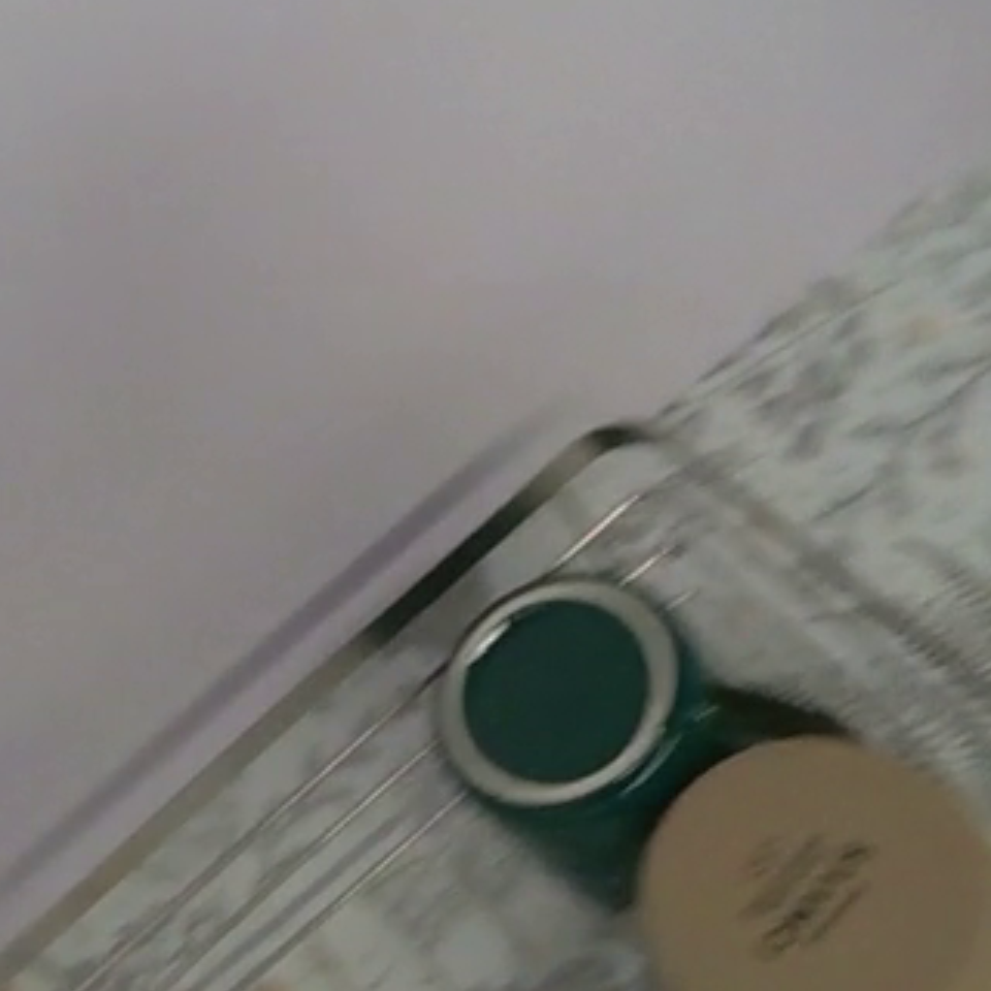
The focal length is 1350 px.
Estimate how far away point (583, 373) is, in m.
0.523
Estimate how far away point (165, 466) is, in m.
0.460
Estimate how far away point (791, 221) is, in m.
0.519
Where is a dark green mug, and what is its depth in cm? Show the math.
Location: (580, 710)
Opposite edges: (518, 834), (689, 642)
Apparent size = sqrt((689 - 518)**2 + (834 - 642)**2) = 257 px
Actual size ~ 7.3 cm
Distance = focal length * actual size / apparent size = 1350 * 7.3 / 257 = 38.3 cm
